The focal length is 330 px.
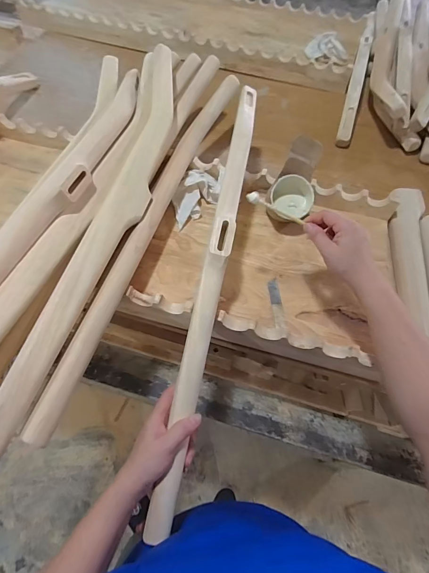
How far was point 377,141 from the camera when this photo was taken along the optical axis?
0.811m

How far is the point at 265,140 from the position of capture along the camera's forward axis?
0.799m

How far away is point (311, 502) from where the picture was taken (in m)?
1.207

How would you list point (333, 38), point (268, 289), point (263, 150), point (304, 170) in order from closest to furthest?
point (268, 289) → point (304, 170) → point (263, 150) → point (333, 38)

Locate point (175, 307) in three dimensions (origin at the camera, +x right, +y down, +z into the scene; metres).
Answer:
(-0.061, 0.033, 0.506)

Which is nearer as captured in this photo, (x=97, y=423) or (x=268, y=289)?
(x=268, y=289)

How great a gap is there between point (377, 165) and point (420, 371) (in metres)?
0.572

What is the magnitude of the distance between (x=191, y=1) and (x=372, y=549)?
1987 mm

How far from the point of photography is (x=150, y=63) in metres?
0.675

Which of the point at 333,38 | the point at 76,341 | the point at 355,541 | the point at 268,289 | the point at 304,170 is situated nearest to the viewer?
the point at 76,341

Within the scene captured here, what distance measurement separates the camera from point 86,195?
510 mm

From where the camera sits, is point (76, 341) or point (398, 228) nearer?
point (76, 341)

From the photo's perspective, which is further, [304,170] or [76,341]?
[304,170]

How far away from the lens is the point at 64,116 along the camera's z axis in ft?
2.740

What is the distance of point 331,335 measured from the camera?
0.524m

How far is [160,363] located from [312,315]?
1.131 feet

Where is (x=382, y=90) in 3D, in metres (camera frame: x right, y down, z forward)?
(0.407, -0.473, 0.789)

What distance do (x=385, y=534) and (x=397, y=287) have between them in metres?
1.043

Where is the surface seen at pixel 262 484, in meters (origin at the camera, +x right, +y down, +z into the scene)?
(0.174, 0.719, 1.183)

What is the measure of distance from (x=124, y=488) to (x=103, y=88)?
28.21 inches

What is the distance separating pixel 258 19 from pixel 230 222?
0.981 metres

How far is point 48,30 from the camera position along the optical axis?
3.463ft

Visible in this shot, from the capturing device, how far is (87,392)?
51.97 inches
